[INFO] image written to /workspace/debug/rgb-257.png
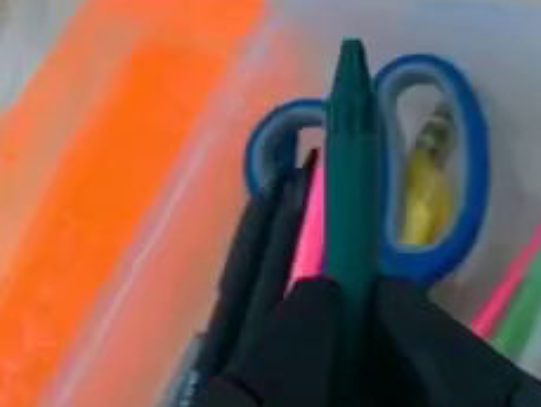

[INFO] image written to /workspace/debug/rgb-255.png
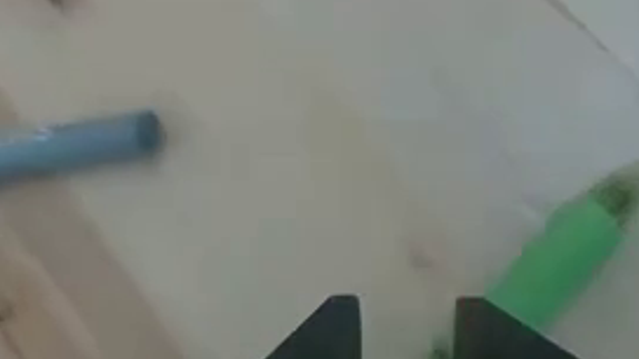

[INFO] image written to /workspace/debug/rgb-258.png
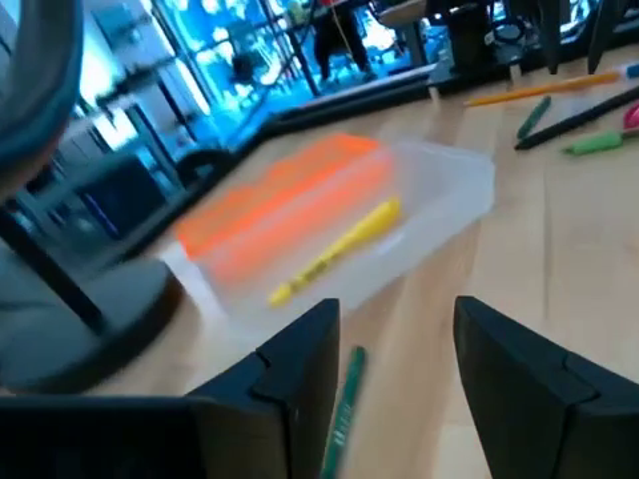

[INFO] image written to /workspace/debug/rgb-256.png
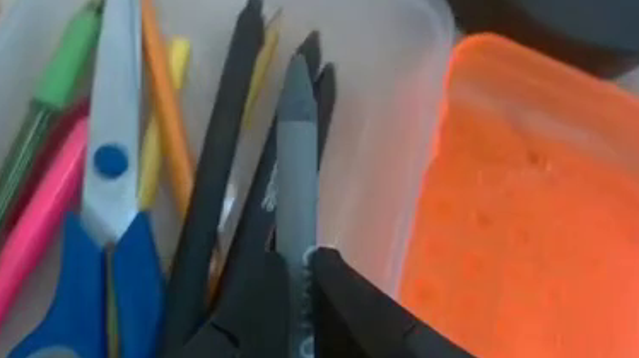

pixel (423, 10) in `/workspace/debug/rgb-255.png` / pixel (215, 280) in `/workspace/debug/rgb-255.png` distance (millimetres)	64
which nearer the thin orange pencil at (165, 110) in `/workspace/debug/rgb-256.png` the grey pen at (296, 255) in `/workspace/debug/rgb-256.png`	grey pen
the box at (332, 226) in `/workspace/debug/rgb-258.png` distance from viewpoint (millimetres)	385
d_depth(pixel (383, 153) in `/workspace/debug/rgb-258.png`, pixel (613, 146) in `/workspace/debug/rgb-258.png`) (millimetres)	79
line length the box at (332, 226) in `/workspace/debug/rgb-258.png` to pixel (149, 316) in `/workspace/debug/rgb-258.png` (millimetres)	166
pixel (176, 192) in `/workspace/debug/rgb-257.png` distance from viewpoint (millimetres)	251
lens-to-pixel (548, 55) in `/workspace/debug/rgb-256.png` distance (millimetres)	241
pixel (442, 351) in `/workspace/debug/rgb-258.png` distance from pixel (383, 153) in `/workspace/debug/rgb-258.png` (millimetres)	219
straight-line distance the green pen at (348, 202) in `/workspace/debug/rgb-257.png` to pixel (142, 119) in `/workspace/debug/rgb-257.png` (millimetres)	243
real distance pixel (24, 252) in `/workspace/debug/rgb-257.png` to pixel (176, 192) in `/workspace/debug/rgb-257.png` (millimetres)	130
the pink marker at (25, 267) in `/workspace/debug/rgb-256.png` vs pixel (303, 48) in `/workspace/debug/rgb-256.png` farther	pixel (303, 48) in `/workspace/debug/rgb-256.png`
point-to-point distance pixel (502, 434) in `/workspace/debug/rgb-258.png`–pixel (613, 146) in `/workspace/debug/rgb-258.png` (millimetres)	329
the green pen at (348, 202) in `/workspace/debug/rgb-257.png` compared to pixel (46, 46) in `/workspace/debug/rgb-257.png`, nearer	green pen at (348, 202) in `/workspace/debug/rgb-257.png`
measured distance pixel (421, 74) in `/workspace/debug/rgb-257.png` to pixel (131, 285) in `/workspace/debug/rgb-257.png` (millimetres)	112
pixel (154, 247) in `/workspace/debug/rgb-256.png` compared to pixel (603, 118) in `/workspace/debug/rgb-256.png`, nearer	pixel (154, 247) in `/workspace/debug/rgb-256.png`
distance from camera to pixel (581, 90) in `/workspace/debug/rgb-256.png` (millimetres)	224
